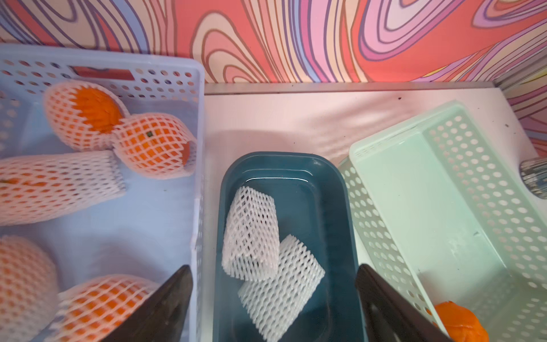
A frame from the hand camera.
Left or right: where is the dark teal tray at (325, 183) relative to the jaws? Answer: Right, as far as I can tell.
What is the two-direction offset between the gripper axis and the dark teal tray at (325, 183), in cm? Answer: Move the gripper 7.6 centimeters right and 5.9 centimeters down.
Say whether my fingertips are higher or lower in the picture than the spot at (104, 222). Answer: The fingertips are lower in the picture.
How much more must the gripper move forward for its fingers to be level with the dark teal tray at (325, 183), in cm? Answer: Roughly 18.2 centimeters ahead of the tips.
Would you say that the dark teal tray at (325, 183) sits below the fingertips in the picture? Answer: No.
